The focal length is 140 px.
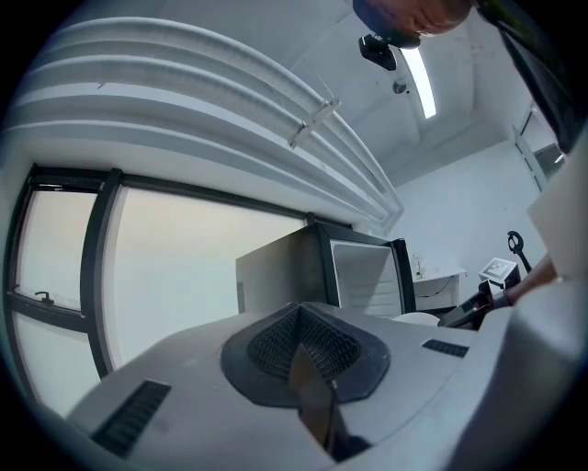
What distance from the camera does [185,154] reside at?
1.811 feet

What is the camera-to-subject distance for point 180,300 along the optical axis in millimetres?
606

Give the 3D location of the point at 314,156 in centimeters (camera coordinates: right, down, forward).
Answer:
(13.8, -60.2, 97.9)

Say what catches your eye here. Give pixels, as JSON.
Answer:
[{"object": "long ceiling tube lamp", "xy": [424, 78]}]

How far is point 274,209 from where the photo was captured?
122.1 cm

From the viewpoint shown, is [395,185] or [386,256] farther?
[395,185]

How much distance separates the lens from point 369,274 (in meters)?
0.46

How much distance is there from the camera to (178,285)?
62.5cm

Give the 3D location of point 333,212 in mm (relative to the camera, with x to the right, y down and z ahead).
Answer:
(422, -270, 1569)

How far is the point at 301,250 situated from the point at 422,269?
2737mm

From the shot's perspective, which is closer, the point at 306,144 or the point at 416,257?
the point at 306,144

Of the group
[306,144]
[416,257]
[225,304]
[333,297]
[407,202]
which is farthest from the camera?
[407,202]

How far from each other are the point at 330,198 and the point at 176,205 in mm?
1321

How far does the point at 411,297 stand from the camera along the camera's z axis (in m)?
0.37

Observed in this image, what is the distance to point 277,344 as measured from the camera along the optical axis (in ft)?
0.26

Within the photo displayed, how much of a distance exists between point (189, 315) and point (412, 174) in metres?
3.74

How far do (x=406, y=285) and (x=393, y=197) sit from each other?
1.90m

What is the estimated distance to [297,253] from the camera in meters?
0.20
